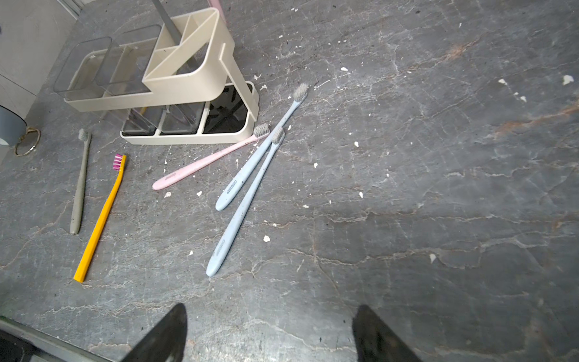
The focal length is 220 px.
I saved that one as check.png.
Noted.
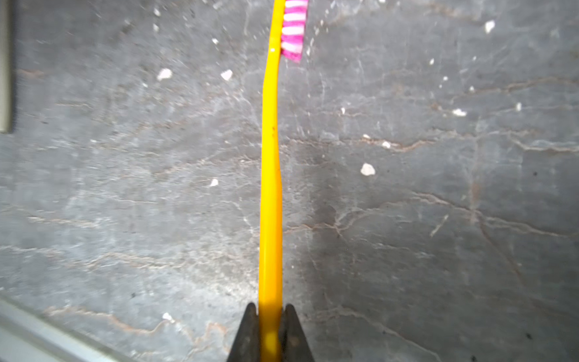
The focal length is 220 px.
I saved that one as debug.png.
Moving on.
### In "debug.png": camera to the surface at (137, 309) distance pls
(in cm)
14.7 centimeters

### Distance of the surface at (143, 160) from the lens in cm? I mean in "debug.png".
15.9 centimeters

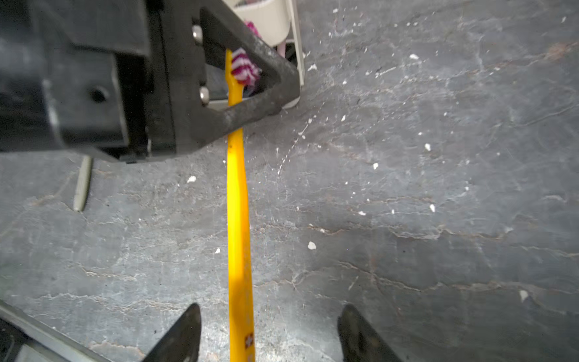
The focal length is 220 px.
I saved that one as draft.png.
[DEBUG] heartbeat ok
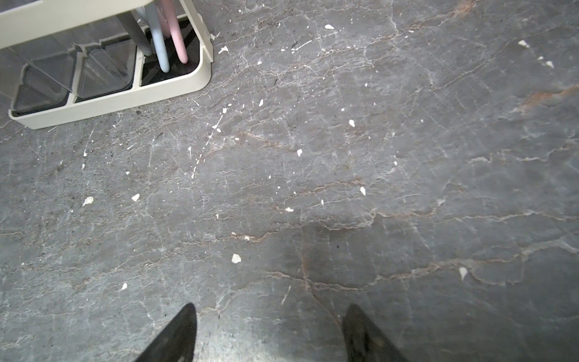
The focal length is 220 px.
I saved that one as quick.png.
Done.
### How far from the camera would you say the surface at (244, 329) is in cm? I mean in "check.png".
21.8 centimeters

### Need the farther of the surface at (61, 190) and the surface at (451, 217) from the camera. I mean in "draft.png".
The surface at (61, 190)

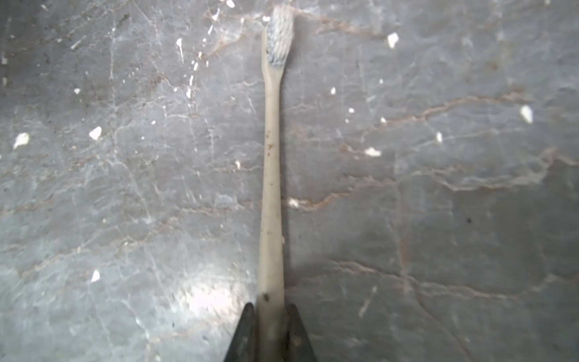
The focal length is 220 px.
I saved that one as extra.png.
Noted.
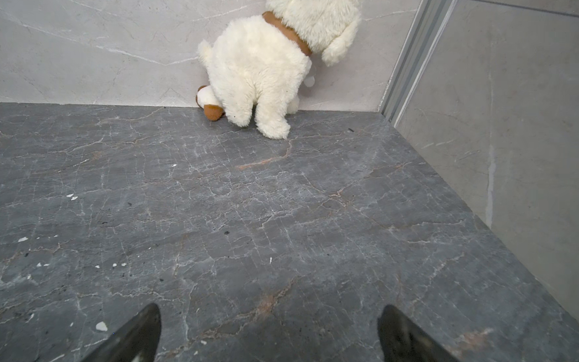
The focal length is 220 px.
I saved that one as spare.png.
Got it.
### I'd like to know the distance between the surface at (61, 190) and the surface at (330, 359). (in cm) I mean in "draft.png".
40.1 centimeters

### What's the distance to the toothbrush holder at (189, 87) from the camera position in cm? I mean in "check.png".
20.8 centimeters

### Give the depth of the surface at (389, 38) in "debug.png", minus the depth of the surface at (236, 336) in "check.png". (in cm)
-7.6 centimeters

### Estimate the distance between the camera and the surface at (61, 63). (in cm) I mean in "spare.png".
34.1 centimeters

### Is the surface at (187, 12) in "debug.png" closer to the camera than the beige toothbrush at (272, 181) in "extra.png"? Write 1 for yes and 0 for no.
0

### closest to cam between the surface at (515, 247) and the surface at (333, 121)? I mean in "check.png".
The surface at (515, 247)

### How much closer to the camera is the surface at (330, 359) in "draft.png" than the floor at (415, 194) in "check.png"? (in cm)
4.7 centimeters

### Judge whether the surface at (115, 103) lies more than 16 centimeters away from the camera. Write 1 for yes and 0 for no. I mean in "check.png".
1

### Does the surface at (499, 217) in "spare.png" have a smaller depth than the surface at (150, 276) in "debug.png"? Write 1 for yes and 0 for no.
0

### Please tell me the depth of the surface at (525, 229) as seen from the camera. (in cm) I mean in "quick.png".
15.8 centimeters

